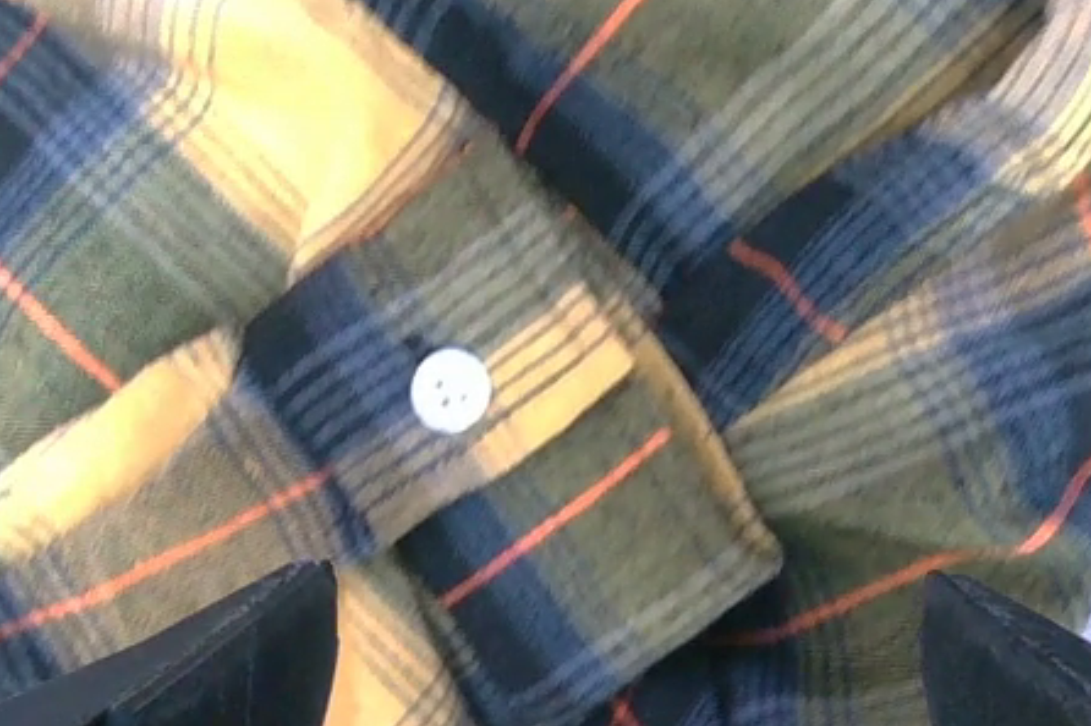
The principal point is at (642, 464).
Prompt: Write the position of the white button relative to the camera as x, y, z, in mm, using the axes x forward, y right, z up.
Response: 170, -31, 13

